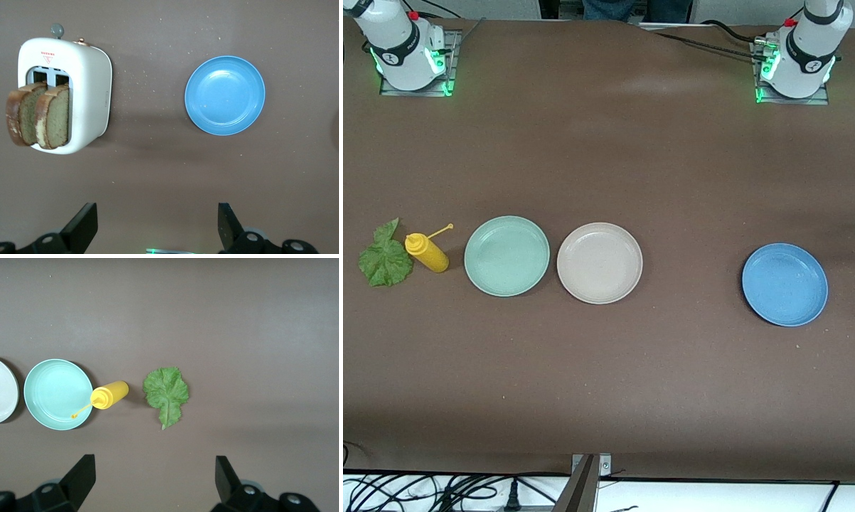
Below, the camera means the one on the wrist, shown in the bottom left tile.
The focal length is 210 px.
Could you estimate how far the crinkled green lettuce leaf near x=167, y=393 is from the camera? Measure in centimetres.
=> 54.4 cm
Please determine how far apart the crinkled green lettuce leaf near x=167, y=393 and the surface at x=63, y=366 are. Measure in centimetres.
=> 29.6 cm
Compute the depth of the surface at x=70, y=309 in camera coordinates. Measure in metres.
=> 0.549 m
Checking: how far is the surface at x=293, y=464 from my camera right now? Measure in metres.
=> 0.562 m
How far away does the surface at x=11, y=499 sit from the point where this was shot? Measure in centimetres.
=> 10.1 cm
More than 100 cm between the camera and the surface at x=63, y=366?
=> no
